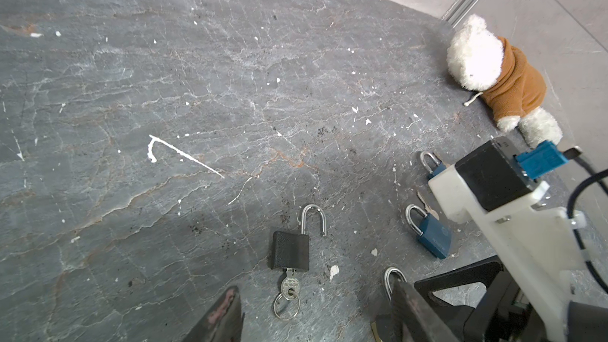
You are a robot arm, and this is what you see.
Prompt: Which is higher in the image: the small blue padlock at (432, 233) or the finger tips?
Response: the small blue padlock at (432, 233)

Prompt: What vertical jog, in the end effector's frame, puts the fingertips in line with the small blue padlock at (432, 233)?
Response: down: 10.9 cm

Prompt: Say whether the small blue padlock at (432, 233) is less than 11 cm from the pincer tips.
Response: no

